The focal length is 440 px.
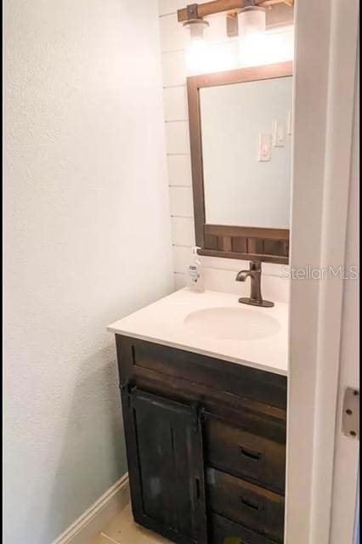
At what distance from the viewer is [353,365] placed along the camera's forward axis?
2.22 ft

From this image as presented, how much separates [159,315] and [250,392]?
0.49 metres

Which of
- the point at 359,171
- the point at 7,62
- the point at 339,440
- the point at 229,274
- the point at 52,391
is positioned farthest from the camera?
the point at 229,274

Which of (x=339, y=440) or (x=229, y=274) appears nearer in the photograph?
(x=339, y=440)

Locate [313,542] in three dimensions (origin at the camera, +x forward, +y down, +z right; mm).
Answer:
(812, 496, 244)

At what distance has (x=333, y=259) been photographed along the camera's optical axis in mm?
665

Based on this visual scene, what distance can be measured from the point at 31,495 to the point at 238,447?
2.45ft

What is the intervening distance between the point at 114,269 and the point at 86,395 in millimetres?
507

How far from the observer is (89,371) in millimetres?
1743

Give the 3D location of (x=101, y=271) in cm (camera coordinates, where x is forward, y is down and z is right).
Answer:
(173, 0, -31)

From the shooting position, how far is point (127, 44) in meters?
1.71

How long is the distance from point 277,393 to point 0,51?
1.29 m

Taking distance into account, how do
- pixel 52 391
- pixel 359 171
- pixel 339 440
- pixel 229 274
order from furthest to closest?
pixel 229 274 → pixel 52 391 → pixel 339 440 → pixel 359 171

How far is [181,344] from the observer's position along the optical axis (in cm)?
148

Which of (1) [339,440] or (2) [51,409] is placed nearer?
(1) [339,440]

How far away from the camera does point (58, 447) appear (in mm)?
1637

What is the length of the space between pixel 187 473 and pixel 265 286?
2.58ft

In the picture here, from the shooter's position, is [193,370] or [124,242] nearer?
[193,370]

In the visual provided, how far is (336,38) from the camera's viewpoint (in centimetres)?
59

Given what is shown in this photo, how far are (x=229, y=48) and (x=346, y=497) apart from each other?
159 cm

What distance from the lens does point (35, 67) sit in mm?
1380

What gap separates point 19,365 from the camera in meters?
1.46

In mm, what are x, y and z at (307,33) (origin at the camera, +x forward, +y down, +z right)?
(622, -334, 177)
